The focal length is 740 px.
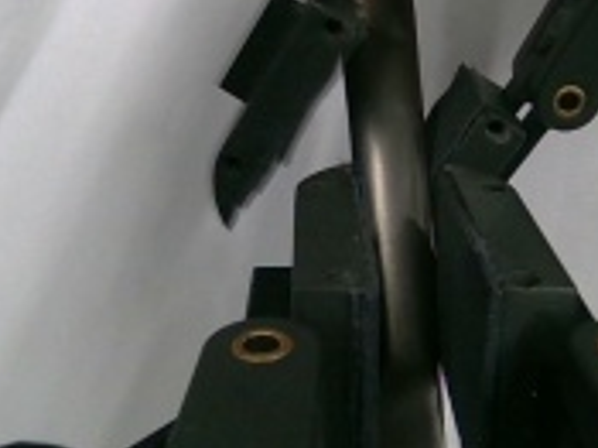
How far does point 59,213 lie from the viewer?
0.180 meters

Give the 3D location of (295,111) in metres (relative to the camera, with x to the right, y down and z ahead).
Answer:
(0.000, -0.016, 0.102)

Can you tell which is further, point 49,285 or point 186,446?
point 49,285

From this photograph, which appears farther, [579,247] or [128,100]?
[128,100]

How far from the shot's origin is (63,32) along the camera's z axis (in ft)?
0.665

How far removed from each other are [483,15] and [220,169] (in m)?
0.118

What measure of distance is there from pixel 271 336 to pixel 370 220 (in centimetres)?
3.5

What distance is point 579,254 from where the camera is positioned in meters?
0.172

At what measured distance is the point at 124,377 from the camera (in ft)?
0.536

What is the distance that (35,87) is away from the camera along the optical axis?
0.195 meters

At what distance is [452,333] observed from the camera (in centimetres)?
8.3

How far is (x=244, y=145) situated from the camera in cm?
11.3

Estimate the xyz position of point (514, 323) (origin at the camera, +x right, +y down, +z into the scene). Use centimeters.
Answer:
(2.1, 0.9, 7.0)

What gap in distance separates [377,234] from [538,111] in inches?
1.45

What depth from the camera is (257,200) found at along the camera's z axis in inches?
7.11

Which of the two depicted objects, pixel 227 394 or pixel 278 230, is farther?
pixel 278 230

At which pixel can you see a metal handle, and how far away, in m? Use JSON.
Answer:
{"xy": [387, 114], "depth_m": 0.101}

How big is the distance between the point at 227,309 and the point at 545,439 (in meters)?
0.104
